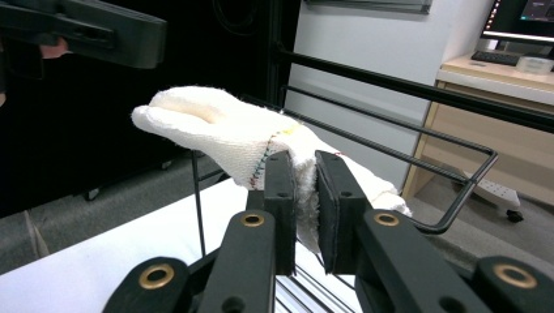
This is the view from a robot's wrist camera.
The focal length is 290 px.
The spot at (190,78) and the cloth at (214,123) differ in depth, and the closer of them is the cloth at (214,123).
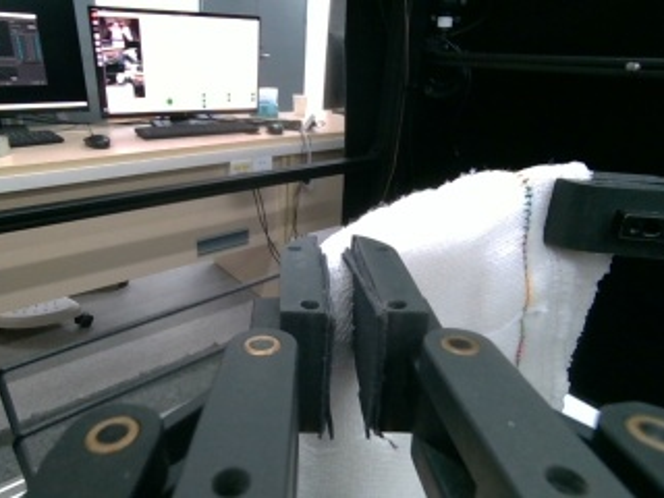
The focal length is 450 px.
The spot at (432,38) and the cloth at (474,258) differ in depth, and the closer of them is the cloth at (474,258).
